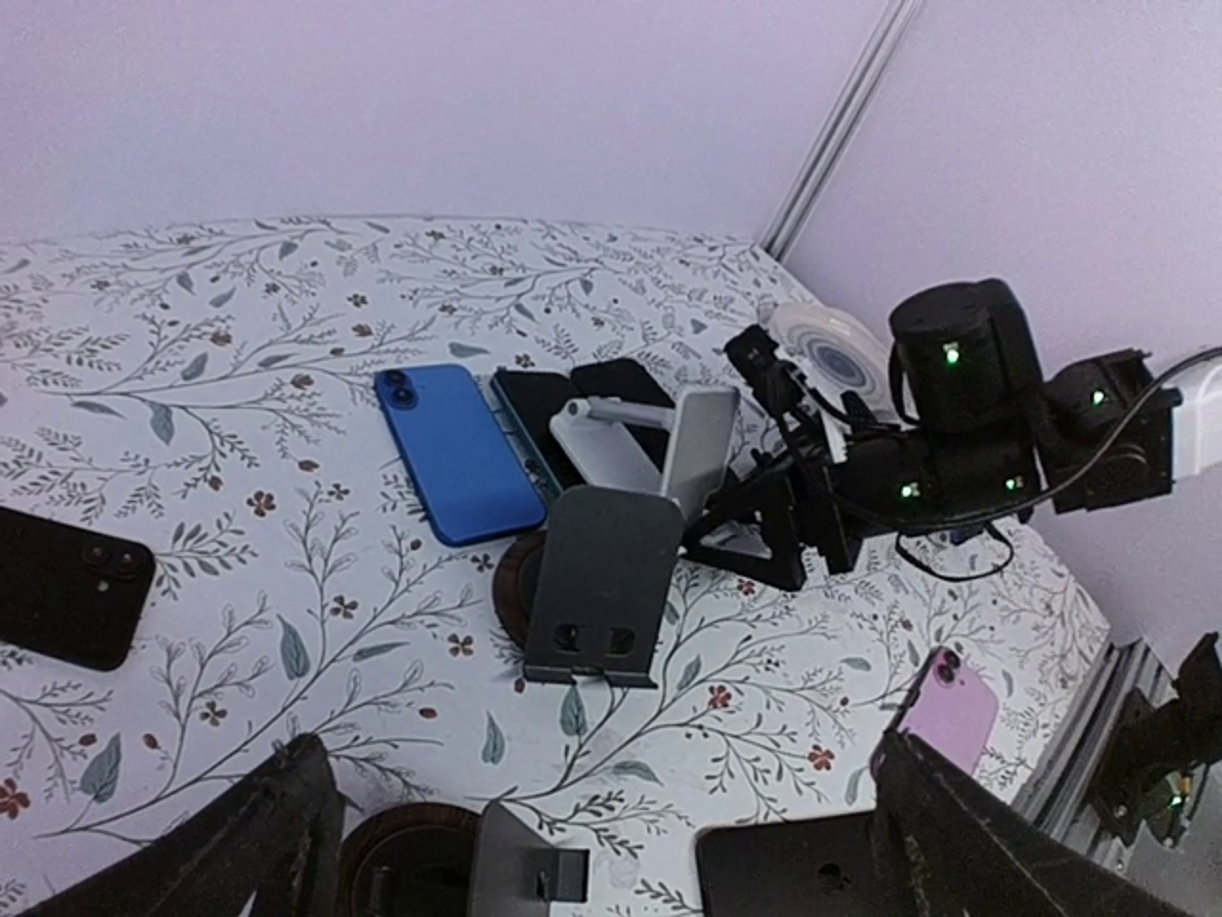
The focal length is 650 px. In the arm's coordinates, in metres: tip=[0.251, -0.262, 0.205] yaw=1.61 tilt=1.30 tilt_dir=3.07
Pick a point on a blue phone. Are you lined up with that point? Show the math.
Blue phone: at (461, 457)
Spot straight below the gripper: (471, 879)
Error right in the image ≈ -0.022 m
Error up in the image ≈ 0.257 m
Image right, in the arm's axes = (cos(yaw), sin(yaw)) = (cos(1.61), sin(1.61)) = (-0.039, 0.999)
Image up, in the arm's axes = (-sin(yaw), cos(yaw)) = (-0.999, -0.039)
Move = error right × image right + error up × image up = -0.022 × (-0.039, 0.999) + 0.257 × (-0.999, -0.039) = (-0.256, -0.032) m
Target = tip + move = (0.251, -0.262) + (-0.256, -0.032) = (-0.005, -0.294) m
Length of the move = √((-0.256)² + (-0.032)²) = 0.258 m
Lined up (within 0.02 m)? 0.258 ≥ 0.02, so no
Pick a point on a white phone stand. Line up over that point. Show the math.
White phone stand: at (692, 446)
Spot straight below the gripper: (471, 879)
Error right in the image ≈ 0.103 m
Error up in the image ≈ 0.248 m
Image right, in the arm's axes = (cos(yaw), sin(yaw)) = (cos(1.61), sin(1.61)) = (-0.039, 0.999)
Image up, in the arm's axes = (-sin(yaw), cos(yaw)) = (-0.999, -0.039)
Move = error right × image right + error up × image up = 0.103 × (-0.039, 0.999) + 0.248 × (-0.999, -0.039) = (-0.252, 0.093) m
Target = tip + move = (0.251, -0.262) + (-0.252, 0.093) = (-0.001, -0.169) m
Length of the move = √((-0.252)² + 0.093²) = 0.269 m
Lined up already (within 0.02 m)? 0.269 ≥ 0.02, so no
